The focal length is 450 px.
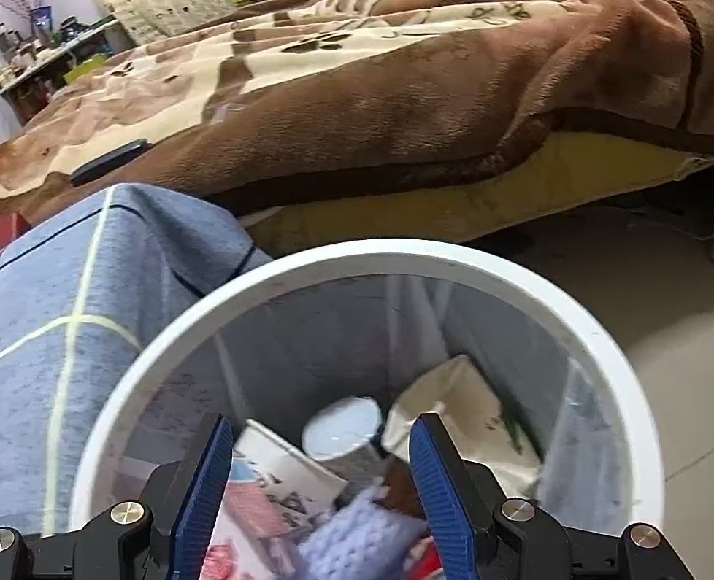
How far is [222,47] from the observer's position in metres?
0.942

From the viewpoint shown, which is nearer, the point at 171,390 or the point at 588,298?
the point at 171,390

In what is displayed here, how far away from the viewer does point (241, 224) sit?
537 mm

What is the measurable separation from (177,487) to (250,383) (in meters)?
0.171

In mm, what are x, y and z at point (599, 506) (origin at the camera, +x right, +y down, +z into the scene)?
(95, 80, 140)

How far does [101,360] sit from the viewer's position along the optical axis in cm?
23.6

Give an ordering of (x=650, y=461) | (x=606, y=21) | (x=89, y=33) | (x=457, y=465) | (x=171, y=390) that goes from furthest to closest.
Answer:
(x=89, y=33)
(x=606, y=21)
(x=171, y=390)
(x=650, y=461)
(x=457, y=465)

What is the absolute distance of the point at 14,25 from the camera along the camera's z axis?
1655mm

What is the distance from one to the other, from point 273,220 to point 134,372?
36.9 cm

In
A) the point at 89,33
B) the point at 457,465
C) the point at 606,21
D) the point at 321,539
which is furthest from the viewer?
the point at 89,33

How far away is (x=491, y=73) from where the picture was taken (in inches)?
20.56

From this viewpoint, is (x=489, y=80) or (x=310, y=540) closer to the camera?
(x=310, y=540)

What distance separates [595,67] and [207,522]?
2.147 feet

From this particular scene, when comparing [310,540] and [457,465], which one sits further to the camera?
[310,540]

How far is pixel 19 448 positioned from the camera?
18.6 cm

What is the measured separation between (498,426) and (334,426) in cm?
9.1

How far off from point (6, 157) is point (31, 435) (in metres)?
0.884

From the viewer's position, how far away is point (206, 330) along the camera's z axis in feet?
0.729

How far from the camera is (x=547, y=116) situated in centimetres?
51.1

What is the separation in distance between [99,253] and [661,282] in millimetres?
918

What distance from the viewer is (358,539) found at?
19.2 centimetres

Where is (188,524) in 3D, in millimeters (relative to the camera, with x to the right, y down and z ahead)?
(-31, 44, 72)

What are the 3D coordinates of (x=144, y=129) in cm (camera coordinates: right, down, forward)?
(-36.3, -28.6, 68.8)
